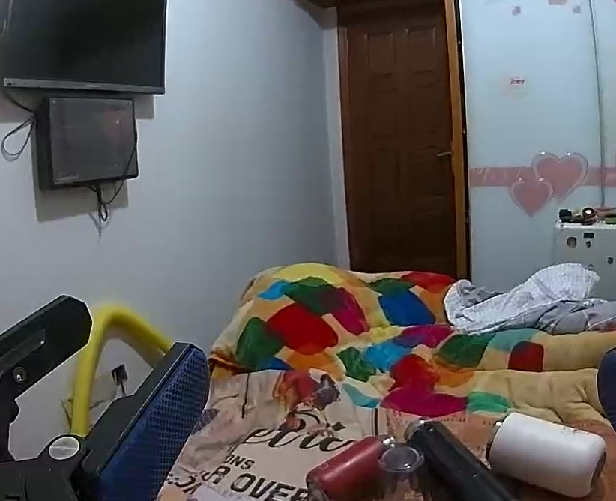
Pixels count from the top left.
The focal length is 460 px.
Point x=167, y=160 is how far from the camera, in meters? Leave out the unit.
1.88
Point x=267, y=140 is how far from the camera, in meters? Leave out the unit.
2.59
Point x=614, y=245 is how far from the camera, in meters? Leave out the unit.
1.70
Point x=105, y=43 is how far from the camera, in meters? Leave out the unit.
1.42
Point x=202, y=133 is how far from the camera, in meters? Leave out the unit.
2.07
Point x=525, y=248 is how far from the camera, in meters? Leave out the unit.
2.23
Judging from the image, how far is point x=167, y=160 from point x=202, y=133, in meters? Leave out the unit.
0.27
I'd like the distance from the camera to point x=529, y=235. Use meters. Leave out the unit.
2.21
